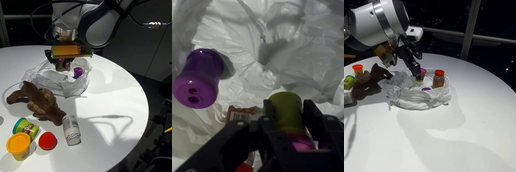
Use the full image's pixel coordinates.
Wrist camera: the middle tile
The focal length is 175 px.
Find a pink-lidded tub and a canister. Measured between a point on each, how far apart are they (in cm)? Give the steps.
Pink-lidded tub: pixel (289, 119), depth ≈ 15.0 cm
Canister: pixel (198, 79), depth ≈ 17.2 cm
Offset in the image plane ≈ 9.2 cm
Depth offset = 17.2 − 15.0 = 2.2 cm
Straight-line distance = √(offset in the image plane² + depth offset²) = √(9.2² + 2.2²) = 9.5 cm
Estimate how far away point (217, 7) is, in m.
0.17
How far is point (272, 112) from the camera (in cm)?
13.9
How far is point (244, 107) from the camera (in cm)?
25.6
